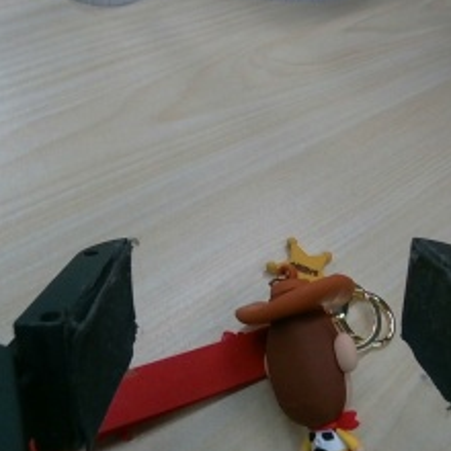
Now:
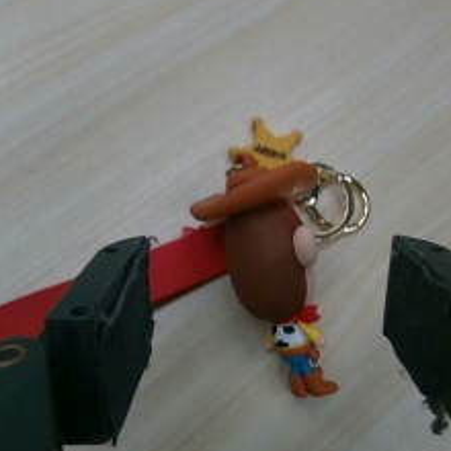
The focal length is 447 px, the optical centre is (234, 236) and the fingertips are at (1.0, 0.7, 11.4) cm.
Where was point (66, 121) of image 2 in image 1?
[123, 229]
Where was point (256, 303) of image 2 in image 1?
[296, 406]
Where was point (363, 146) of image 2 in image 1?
[386, 269]
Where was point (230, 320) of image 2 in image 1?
[266, 427]
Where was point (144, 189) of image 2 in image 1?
[188, 294]
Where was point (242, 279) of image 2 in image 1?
[283, 381]
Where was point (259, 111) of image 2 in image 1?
[293, 233]
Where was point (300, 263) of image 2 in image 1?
[340, 368]
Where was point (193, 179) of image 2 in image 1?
[233, 289]
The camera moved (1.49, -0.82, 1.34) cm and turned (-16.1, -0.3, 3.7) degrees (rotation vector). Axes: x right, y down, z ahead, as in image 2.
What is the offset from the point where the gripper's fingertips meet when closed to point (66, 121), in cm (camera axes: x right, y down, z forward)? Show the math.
Match in image 1: (123, 229)
Lens distortion: small
With the camera's turn undone = (123, 229) rotated by (16.1, 0.3, -3.7) degrees = (116, 107)
Parallax in x = 116 - 66 = 50 px
Pixels from centre = 116 - 234 = -118 px
Depth = (focal length × move right - pixels from centre × move ahead) / parallax = (447 × 1.49 - (-118) × 1.34) / 50 = (666.03 - (-158.12)) / 50 = 824.15 / 50 = 16.5 cm
Right of the camera = (x - centre x) × depth / focal length = (66 - 234) × 16.5 / 447 = -6.2 cm
Down from the camera = (y - centre y) × depth / focal length = (121 - 236) × 16.5 / 447 = -4.2 cm
From the fingertips = (right, down, depth) - fingertips = (-6.2, -4.2, 16.5) - (1.0, 0.7, 11.4) = (-7.2, -4.9, 5.1) cm
Between the fingers? no
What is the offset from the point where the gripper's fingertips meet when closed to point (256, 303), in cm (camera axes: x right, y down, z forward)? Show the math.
Match in image 1: (296, 406)
Lens distortion: small
With the camera's turn undone = (296, 406) rotated by (16.1, 0.3, -3.7) degrees = (301, 269)
Parallax in x = 301 - 256 = 45 px
Pixels from centre = 301 - 234 = 67 px
Depth = (focal length × move right - pixels from centre × move ahead) / parallax = (447 × 1.49 - 67 × 1.34) / 45 = (666.03 - 89.78) / 45 = 576.25 / 45 = 12.8 cm
Right of the camera = (x - centre x) × depth / focal length = (256 - 234) × 12.8 / 447 = 0.6 cm
Down from the camera = (y - centre y) × depth / focal length = (303 - 236) × 12.8 / 447 = 1.9 cm
From the fingertips = (right, down, depth) - fingertips = (0.6, 1.9, 12.8) - (1.0, 0.7, 11.4) = (-0.4, 1.2, 1.4) cm
Between the fingers? maybe
